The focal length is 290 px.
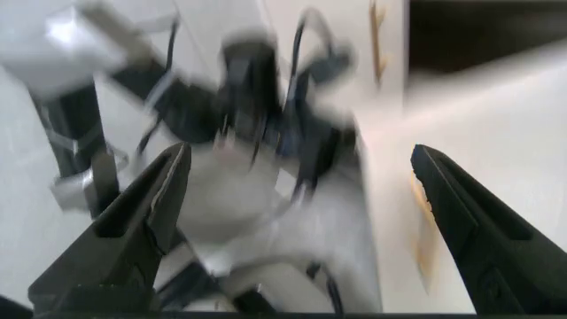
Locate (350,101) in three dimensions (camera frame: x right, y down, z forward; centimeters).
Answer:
(17.6, -14.8, 75.7)

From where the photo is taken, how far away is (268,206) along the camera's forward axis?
1.172m

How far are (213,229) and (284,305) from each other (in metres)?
0.506

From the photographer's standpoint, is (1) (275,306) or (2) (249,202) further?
(2) (249,202)

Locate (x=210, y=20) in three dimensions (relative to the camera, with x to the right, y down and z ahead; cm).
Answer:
(-19.1, -36.1, 75.9)

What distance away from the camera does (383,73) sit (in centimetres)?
61.3

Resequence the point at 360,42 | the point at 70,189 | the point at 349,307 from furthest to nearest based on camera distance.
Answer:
1. the point at 349,307
2. the point at 360,42
3. the point at 70,189

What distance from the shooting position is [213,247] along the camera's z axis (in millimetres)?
1124

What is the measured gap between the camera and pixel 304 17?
0.684 m

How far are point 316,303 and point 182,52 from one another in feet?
2.279

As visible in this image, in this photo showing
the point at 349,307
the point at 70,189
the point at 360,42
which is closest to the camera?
the point at 70,189

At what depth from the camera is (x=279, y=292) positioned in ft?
2.229

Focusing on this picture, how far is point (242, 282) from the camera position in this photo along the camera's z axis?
0.721m

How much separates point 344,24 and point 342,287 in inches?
28.80

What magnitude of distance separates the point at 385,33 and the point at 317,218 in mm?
694

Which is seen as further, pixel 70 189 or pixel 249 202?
pixel 249 202

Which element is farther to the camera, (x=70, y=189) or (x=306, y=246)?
(x=306, y=246)

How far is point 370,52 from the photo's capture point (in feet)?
1.981

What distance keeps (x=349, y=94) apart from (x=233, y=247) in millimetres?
721

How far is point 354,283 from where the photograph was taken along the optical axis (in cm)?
87.3

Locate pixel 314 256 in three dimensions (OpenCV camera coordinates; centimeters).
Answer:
(10.5, 33.1, 97.1)

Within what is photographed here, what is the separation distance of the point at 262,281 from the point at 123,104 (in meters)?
0.564

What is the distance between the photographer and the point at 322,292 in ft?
2.130
